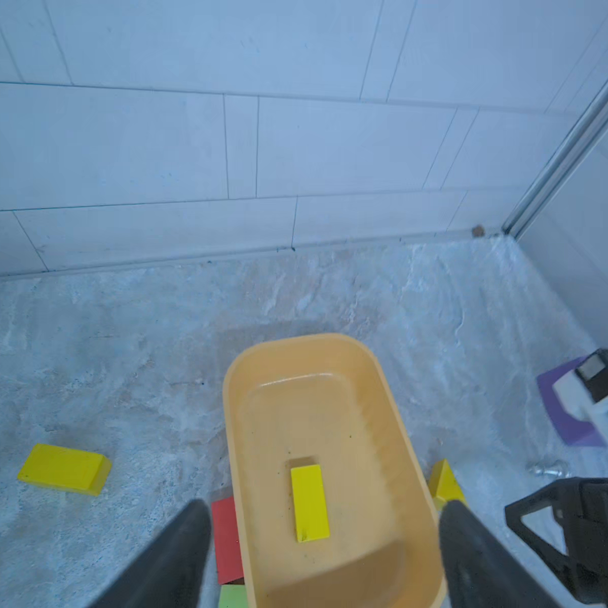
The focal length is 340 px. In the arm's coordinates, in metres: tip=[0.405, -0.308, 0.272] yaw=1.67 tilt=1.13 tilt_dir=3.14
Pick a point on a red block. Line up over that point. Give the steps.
Red block: at (227, 554)
Where the gripper would land: (266, 566)
Offset right in the picture ~ -0.033 m
Offset up in the picture ~ 0.007 m
Picture right, in the arm's axes = (cos(yaw), sin(yaw)) = (cos(1.67), sin(1.67)) = (-0.099, 0.995)
Picture up, in the arm's axes = (-sin(yaw), cos(yaw)) = (-0.995, -0.099)
Move = offset right * picture right + offset up * picture up = -0.033 * (-0.099, 0.995) + 0.007 * (-0.995, -0.099) = (-0.004, -0.034) m
Target = tip + move = (0.405, -0.308) + (-0.004, -0.034) = (0.401, -0.342) m
Distance to move = sqrt((-0.004)**2 + (-0.034)**2) = 0.034 m
Already lined up (within 0.02 m)? 0.034 >= 0.02, so no
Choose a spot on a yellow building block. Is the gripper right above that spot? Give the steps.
Yellow building block: at (444, 488)
Where the gripper would land: (266, 566)
Offset right in the picture ~ 0.167 m
Offset up in the picture ~ 0.060 m
Picture right, in the arm's axes = (cos(yaw), sin(yaw)) = (cos(1.67), sin(1.67)) = (-0.099, 0.995)
Picture up, in the arm's axes = (-sin(yaw), cos(yaw)) = (-0.995, -0.099)
Move = offset right * picture right + offset up * picture up = 0.167 * (-0.099, 0.995) + 0.060 * (-0.995, -0.099) = (-0.076, 0.160) m
Target = tip + move = (0.405, -0.308) + (-0.076, 0.160) = (0.329, -0.148) m
Distance to move = sqrt((-0.076)**2 + 0.160**2) = 0.177 m
Lined up (within 0.02 m)? 0.177 >= 0.02, so no
